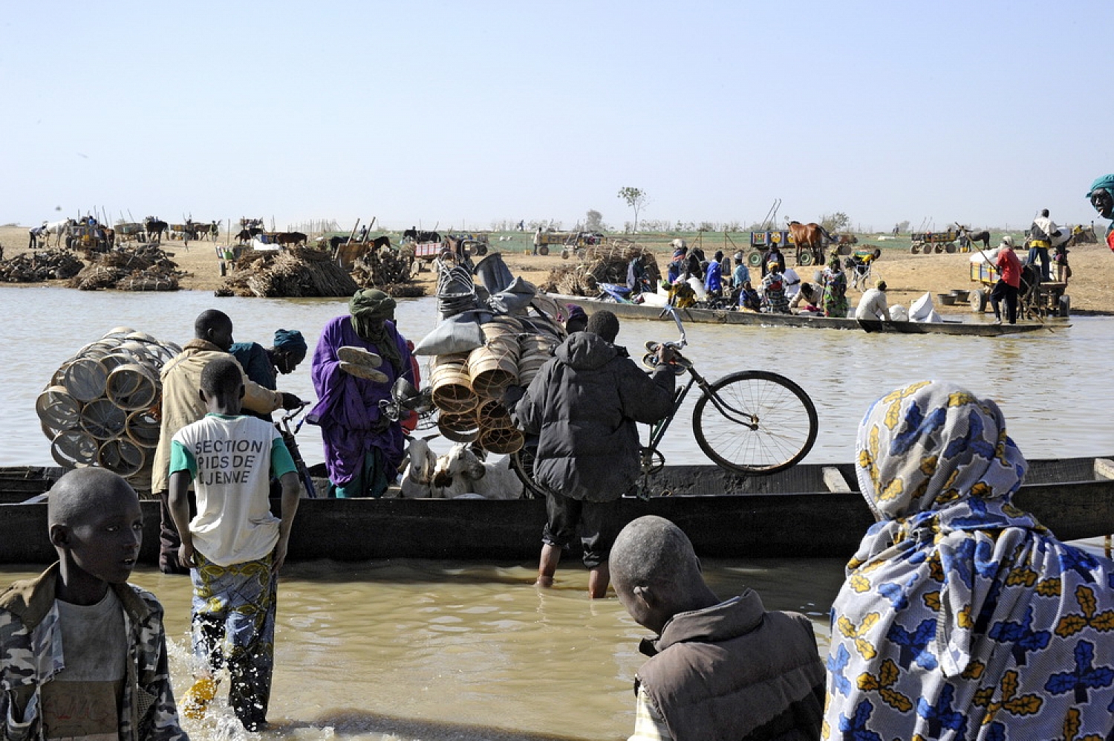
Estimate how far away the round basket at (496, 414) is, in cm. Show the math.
Opposite edges: (477, 416), (510, 416)
Actual span ≈ 20.6 cm
Span in pixels = 510 - 477 = 33 px
Focal length ≈ 1140 px
Distance from the camera = focal length × actual span / span in pixels = 1140 × 20.6 / 33 = 711.6 cm
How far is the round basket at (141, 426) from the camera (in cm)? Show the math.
Opposite edges: (145, 409), (145, 448)
Actual span ≈ 23.2 cm
Span in pixels = 448 - 409 = 39 px
Distance from the camera = focal length × actual span / span in pixels = 1140 × 23.2 / 39 = 678.2 cm
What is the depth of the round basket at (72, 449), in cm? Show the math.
Opposite edges: (51, 448), (98, 448)
Actual span ≈ 28.8 cm
Span in pixels = 98 - 51 = 47 px
Distance from the camera = focal length × actual span / span in pixels = 1140 × 28.8 / 47 = 698.6 cm
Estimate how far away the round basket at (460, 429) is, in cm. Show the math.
Opposite edges: (437, 427), (479, 427)
Actual span ≈ 26.0 cm
Span in pixels = 479 - 437 = 42 px
Distance from the camera = focal length × actual span / span in pixels = 1140 × 26.0 / 42 = 705.7 cm
